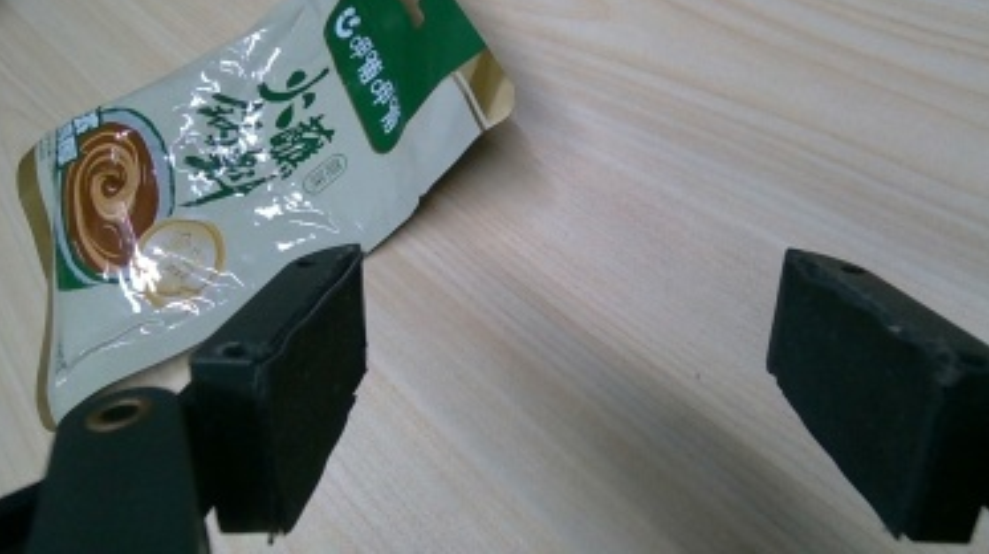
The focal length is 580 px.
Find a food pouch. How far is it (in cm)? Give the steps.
Position in the image: (266, 160)
Edge pixels: (51, 311), (456, 7)
Apparent size = √((456 - 51)² + (311 - 7)²) = 506 px
True size ≈ 16.5 cm
Depth = focal length · true size / apparent size = 580 · 16.5 / 506 = 18.9 cm
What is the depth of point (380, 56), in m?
0.192
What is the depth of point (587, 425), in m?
0.135
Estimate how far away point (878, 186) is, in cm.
14.1
